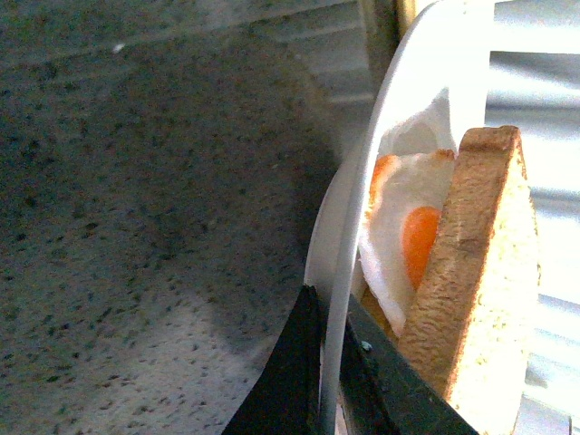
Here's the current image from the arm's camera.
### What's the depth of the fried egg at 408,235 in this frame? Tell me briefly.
Roughly 132 mm.

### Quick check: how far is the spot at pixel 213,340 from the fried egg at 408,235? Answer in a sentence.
They're about 78 mm apart.

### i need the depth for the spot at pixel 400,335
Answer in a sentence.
The depth is 118 mm.

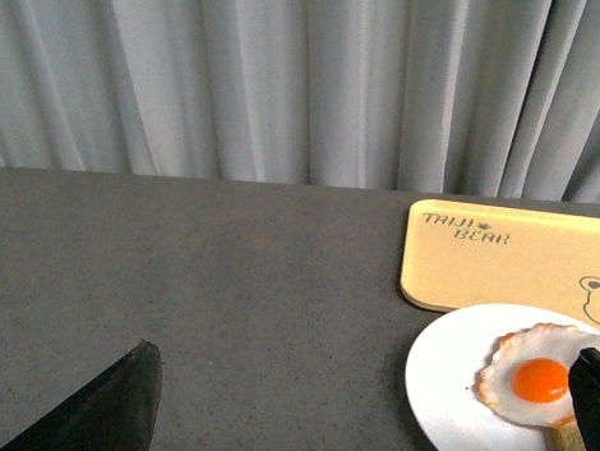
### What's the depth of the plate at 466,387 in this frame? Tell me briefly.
Roughly 400 mm.

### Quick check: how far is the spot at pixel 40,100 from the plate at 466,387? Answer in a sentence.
They're about 675 mm apart.

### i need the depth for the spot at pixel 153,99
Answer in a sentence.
The depth is 704 mm.

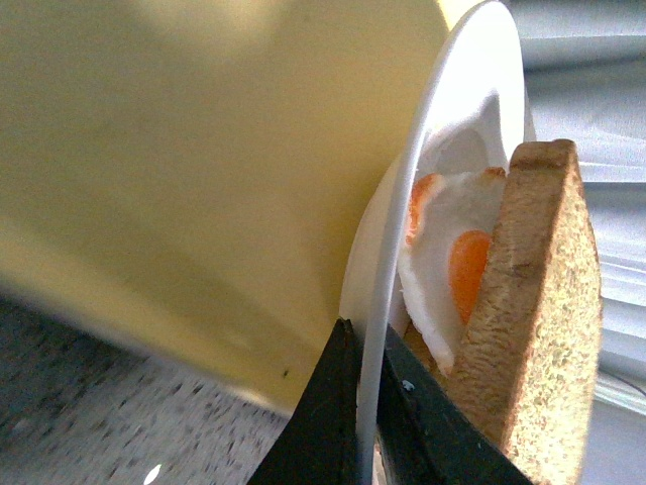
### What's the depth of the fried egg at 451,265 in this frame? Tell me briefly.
Roughly 136 mm.

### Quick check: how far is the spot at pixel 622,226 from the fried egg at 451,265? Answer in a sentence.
They're about 445 mm apart.

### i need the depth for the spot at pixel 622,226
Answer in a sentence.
The depth is 461 mm.

